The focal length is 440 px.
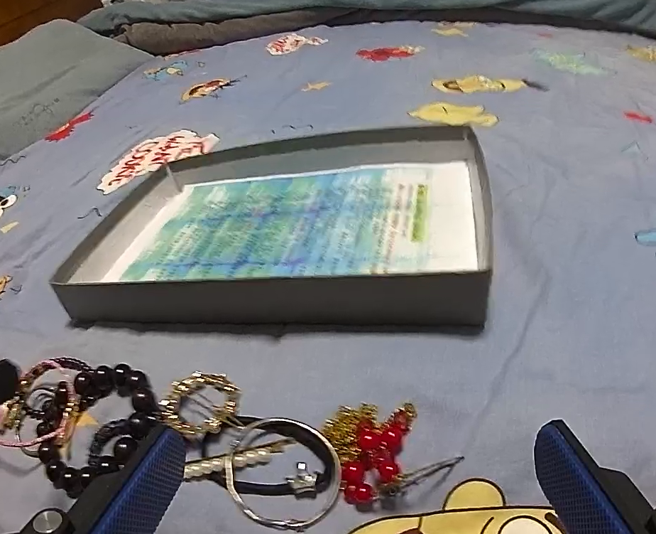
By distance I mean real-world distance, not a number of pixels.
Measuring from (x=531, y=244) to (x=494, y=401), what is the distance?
0.119m

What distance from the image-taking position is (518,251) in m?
0.248

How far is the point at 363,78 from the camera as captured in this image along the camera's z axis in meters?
0.619

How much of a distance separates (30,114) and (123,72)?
352 mm

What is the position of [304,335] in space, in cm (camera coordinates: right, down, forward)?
(-1.2, 3.6, 22.7)

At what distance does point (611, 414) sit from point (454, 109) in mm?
392

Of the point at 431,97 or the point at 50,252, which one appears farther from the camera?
the point at 431,97

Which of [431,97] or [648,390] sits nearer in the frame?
[648,390]

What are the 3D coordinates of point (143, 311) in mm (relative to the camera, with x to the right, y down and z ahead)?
(-115, 25, 255)

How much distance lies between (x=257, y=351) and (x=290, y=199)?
16.4 centimetres

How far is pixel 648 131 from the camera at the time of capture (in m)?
0.368

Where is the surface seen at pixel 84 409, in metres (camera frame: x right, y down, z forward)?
(-0.147, 0.081, 0.221)

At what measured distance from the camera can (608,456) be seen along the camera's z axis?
13.7 centimetres

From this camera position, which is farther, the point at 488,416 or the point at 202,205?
the point at 202,205

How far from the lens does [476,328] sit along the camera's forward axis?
0.683ft

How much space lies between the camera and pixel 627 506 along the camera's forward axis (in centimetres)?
6.0

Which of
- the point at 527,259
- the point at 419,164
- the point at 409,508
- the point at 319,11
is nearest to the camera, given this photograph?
the point at 409,508

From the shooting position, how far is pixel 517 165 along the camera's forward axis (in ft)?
1.096

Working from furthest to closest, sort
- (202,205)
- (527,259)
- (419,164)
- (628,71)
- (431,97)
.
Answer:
(628,71) > (431,97) > (202,205) > (419,164) > (527,259)

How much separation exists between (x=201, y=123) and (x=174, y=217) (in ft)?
0.866

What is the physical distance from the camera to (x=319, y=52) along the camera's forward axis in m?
0.822

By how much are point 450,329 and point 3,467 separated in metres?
0.283

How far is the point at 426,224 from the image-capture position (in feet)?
0.942
